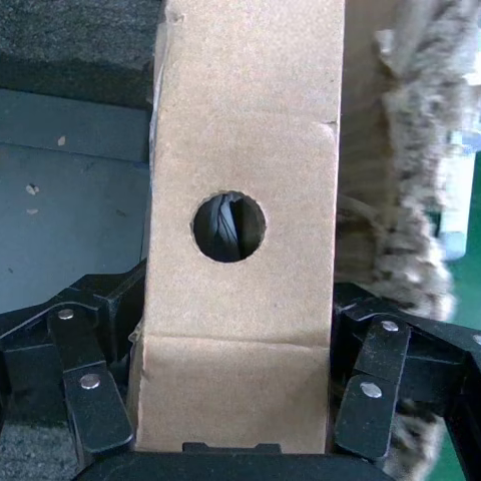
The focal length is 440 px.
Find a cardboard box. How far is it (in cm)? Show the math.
Position in the image: (229, 373)
Endpoints: (152, 221), (333, 228)
Size in pixels = sqrt((333 - 152)^2 + (228 - 221)^2) = 181 px
Physical size ≈ 4.8 cm
Depth = focal length * physical size / size in pixels = 440 * 4.8 / 181 = 11.7 cm
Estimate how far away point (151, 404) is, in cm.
11.5
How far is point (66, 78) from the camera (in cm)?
28.4
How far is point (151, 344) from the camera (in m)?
0.114
